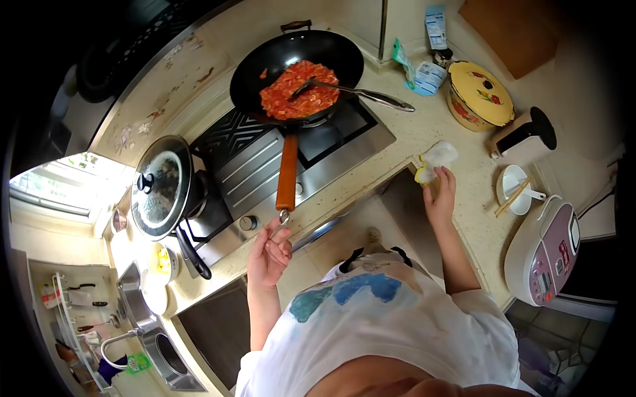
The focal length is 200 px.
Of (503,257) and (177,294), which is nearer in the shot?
(503,257)

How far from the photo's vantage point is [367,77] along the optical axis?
555 millimetres

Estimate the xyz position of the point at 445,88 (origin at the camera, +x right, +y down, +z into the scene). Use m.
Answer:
(0.423, -0.398, 0.515)

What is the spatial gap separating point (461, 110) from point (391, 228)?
38.65 inches

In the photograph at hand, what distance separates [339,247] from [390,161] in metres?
0.839

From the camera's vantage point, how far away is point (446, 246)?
373mm

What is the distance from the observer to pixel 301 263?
46.66 inches

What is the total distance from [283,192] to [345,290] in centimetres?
18.2

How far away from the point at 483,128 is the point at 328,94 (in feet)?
1.688

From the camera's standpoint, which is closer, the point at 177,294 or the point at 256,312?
the point at 256,312

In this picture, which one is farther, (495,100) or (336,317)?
(495,100)

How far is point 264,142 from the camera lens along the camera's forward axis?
58.4cm

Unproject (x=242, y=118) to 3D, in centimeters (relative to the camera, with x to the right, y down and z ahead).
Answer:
(-25.8, -28.5, 59.5)

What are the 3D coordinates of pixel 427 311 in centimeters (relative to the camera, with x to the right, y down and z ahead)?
(13.0, 12.9, 19.9)

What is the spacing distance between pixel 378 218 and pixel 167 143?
49.24 inches

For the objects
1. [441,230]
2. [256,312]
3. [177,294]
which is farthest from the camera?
[177,294]

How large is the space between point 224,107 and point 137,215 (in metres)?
0.487

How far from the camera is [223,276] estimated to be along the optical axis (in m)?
0.544

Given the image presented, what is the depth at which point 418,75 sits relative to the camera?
21.43 inches

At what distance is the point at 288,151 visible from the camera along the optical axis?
35.1cm

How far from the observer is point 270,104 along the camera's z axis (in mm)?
495

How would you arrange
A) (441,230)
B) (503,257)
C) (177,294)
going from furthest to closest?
1. (177,294)
2. (503,257)
3. (441,230)

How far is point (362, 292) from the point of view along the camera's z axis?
10.86 inches
